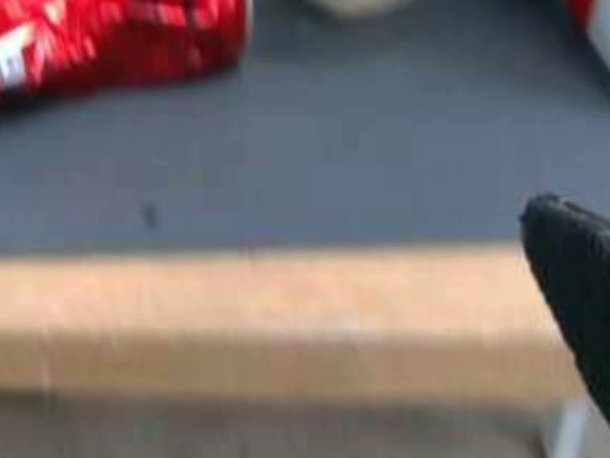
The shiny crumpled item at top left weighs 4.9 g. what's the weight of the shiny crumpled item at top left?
4.9 g
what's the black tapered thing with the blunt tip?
It's a finger of the gripper.
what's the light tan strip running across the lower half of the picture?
It's the front edge of the table.
i need the depth for the can @ x=97, y=2
11.5 inches
Measure the straight-line distance from the can @ x=97, y=2 to the point at x=423, y=81.
5.6 inches
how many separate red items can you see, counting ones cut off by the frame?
two
